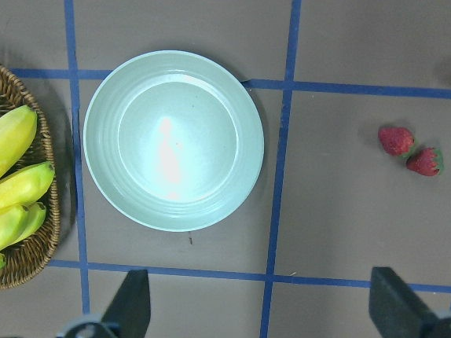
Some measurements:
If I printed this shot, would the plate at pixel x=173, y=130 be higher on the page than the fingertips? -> Yes.
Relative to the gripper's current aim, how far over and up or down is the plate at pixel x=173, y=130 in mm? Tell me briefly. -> Slide 84 millimetres left and 47 millimetres up.
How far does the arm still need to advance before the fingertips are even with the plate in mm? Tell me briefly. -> 268 millimetres or so.
